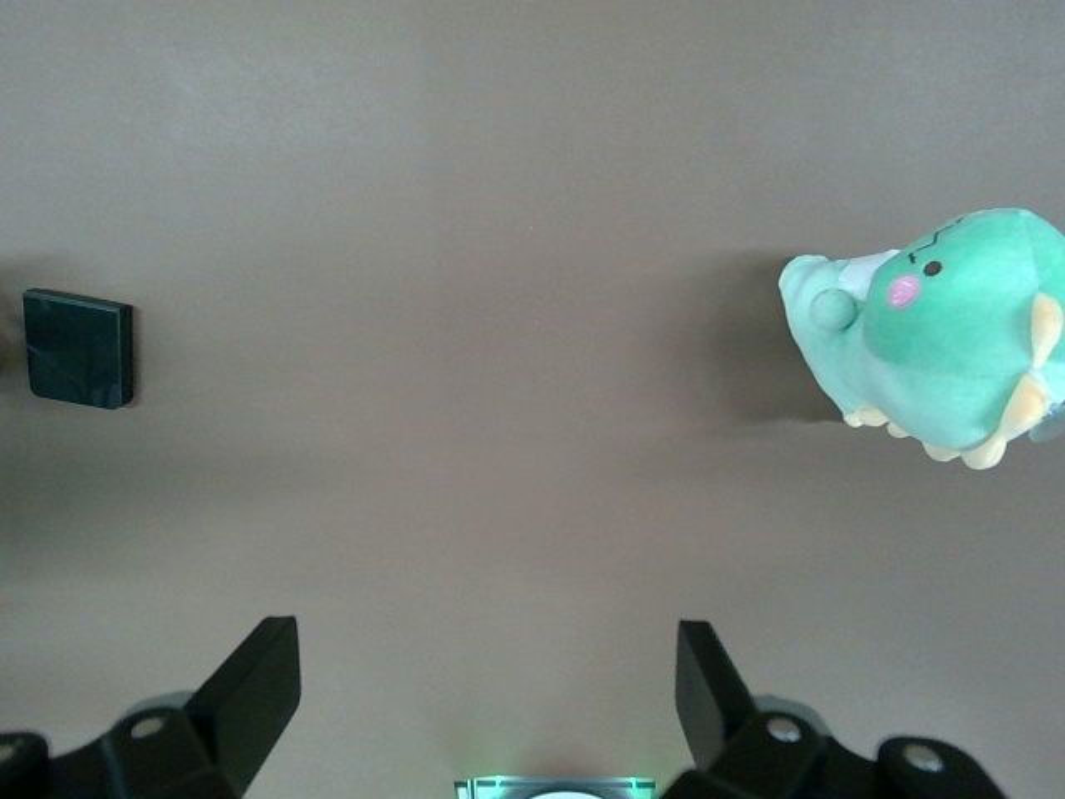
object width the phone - 8.0 centimeters.
